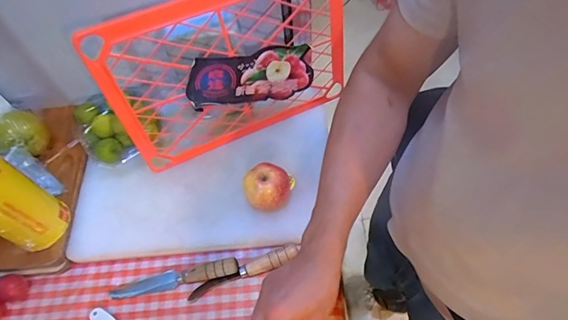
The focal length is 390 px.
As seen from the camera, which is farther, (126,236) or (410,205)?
(126,236)

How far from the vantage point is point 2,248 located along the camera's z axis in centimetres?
61.6

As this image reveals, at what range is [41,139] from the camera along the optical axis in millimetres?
689

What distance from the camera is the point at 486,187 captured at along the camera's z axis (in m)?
0.31

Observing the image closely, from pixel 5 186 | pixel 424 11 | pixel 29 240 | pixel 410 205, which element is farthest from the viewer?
pixel 29 240

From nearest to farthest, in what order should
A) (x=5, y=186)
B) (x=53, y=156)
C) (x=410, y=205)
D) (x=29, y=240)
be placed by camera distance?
(x=410, y=205) → (x=5, y=186) → (x=29, y=240) → (x=53, y=156)

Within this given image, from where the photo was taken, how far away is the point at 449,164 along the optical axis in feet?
1.18

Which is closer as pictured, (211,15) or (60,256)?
(211,15)

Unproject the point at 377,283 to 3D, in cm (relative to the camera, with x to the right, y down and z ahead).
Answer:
(22.5, 29.6, 93.6)

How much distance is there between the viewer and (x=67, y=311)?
606mm

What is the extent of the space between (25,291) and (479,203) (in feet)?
2.18

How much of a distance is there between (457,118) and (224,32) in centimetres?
34.8

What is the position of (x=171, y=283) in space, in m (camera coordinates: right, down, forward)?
(-0.177, 0.194, 0.609)

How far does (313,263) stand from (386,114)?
0.19 meters

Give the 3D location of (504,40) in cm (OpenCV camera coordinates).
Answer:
(14.9, -8.0, 26.3)

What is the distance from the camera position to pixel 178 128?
63.7 cm

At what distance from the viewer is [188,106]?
2.010ft

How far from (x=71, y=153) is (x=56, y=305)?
268 millimetres

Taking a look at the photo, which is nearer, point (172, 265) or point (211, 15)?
point (211, 15)

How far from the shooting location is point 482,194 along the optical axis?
1.043ft

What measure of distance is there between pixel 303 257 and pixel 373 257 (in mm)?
448

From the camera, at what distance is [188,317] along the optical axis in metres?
0.58

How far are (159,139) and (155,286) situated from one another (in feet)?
0.77
